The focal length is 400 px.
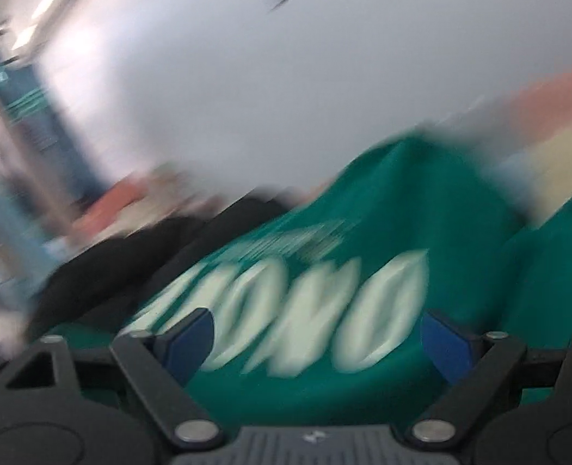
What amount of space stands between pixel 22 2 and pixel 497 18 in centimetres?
256.7

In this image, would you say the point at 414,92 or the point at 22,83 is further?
the point at 22,83

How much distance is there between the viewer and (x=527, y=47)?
1.263 metres

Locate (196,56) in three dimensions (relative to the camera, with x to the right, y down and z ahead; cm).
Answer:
(-44.4, -84.7, 180.1)

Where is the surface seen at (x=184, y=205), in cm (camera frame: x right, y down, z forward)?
(-53.7, -14.3, 208.6)

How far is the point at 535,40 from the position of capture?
1233 millimetres

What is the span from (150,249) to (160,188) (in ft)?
4.449

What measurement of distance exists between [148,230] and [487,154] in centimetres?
79.9

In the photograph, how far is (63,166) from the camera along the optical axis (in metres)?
1.731

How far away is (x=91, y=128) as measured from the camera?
2.298 metres

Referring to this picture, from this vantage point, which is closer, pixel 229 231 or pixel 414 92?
pixel 229 231

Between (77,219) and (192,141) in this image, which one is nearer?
(77,219)

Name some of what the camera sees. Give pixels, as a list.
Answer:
- sweatshirt [338,274]

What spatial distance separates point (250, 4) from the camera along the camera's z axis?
1574mm

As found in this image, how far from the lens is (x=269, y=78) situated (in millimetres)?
1741

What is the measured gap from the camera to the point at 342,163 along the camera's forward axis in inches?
72.55

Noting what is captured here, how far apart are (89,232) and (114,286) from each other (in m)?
1.005

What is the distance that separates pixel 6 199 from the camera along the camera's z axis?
57.02 inches
